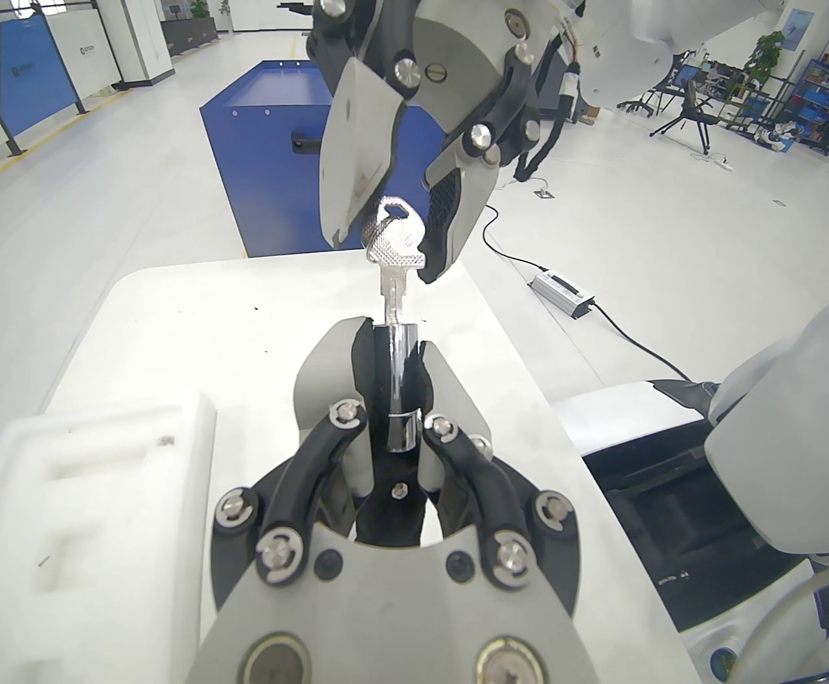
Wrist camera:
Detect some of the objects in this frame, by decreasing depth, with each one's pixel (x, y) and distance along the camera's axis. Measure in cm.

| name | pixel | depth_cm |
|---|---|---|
| black office chair | [692, 109] | 331.2 |
| silver power adapter | [575, 302] | 139.2 |
| blue metal cabinet | [262, 129] | 48.0 |

